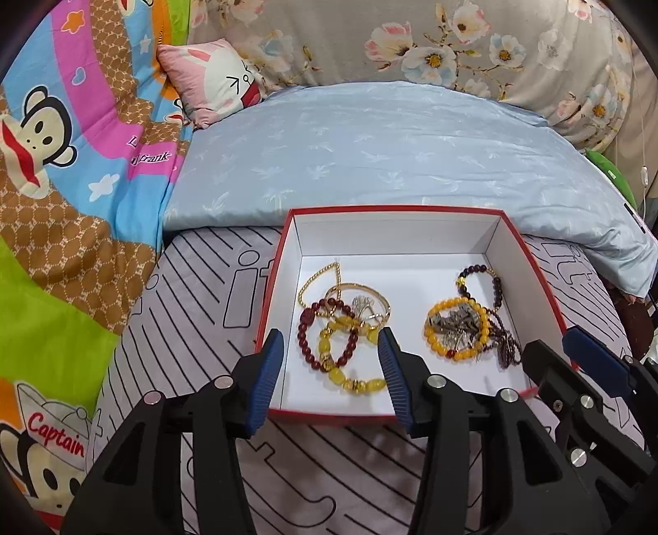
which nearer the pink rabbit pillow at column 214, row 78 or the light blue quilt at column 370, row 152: the light blue quilt
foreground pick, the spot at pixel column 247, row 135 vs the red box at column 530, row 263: the red box at column 530, row 263
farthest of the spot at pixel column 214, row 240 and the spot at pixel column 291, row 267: the spot at pixel column 214, row 240
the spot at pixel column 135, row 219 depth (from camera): 30 centimeters
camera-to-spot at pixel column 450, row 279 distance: 25 centimeters
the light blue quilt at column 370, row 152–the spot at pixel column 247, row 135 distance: 30 centimeters
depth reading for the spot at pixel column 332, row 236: 26 centimeters
